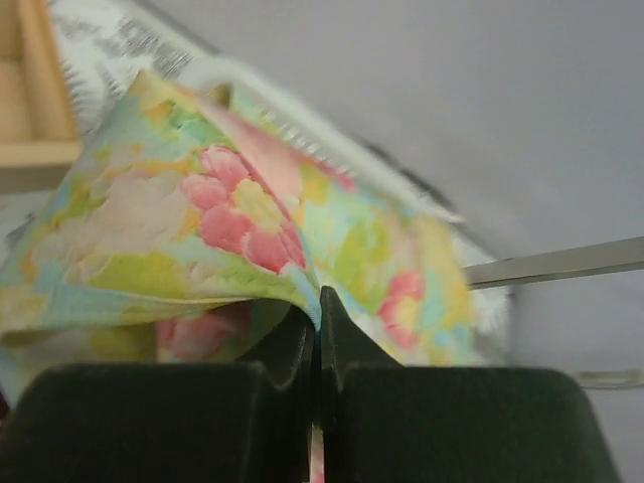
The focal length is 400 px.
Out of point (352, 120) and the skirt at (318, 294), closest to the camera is the skirt at (318, 294).
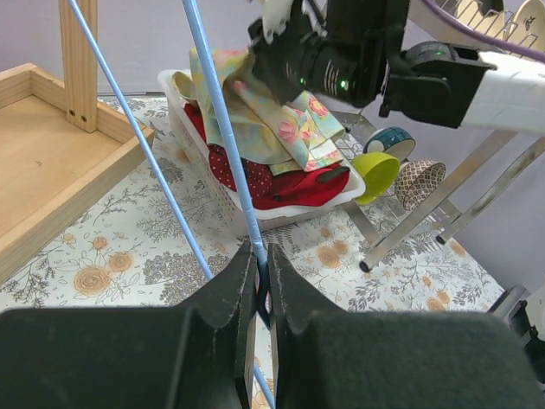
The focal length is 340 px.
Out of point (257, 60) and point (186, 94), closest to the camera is point (257, 60).
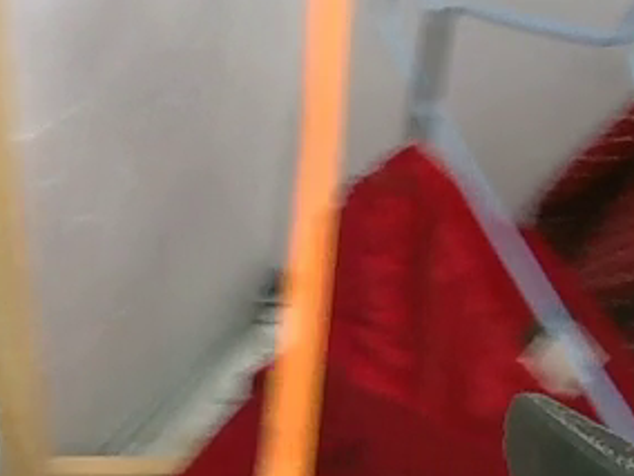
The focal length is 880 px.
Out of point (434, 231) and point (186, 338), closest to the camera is point (434, 231).
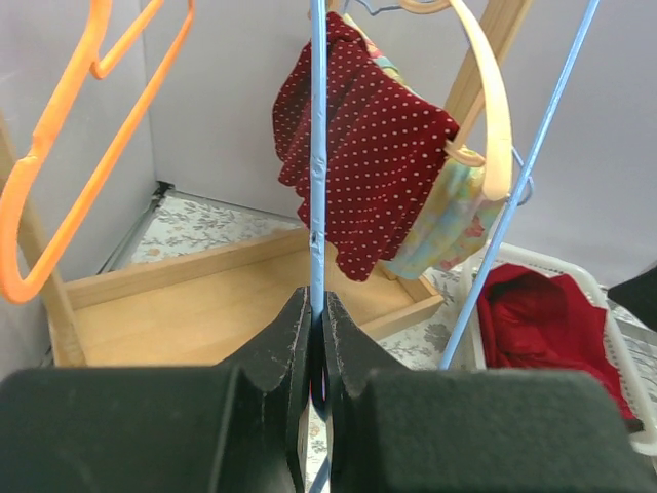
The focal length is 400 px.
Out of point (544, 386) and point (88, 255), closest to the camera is point (544, 386).
